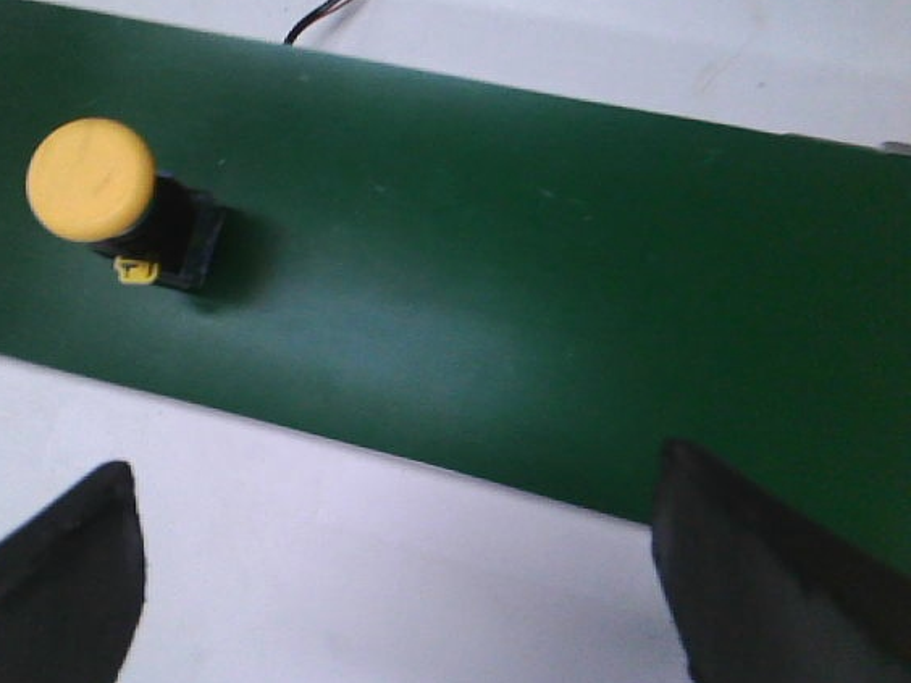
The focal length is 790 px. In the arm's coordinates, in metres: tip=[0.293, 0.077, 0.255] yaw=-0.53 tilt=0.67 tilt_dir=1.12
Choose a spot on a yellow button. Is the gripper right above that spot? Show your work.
Yellow button: at (91, 170)
Where the gripper would land: (444, 537)
Offset right in the image ≈ -0.094 m
Offset up in the image ≈ 0.100 m
Image right, in the arm's axes = (cos(yaw), sin(yaw)) = (cos(-0.53), sin(-0.53)) = (0.863, -0.506)
Image up, in the arm's axes = (-sin(yaw), cos(yaw)) = (0.506, 0.863)
Move = offset right · image right + offset up · image up = -0.094 · (0.863, -0.506) + 0.100 · (0.506, 0.863) = (-0.031, 0.134) m
New position = tip + move = (0.293, 0.077) + (-0.031, 0.134) = (0.262, 0.211) m
Length of the move = √((-0.031)² + 0.134²) = 0.138 m
Lined up (within 0.02 m)? 0.138 ≥ 0.02, so no
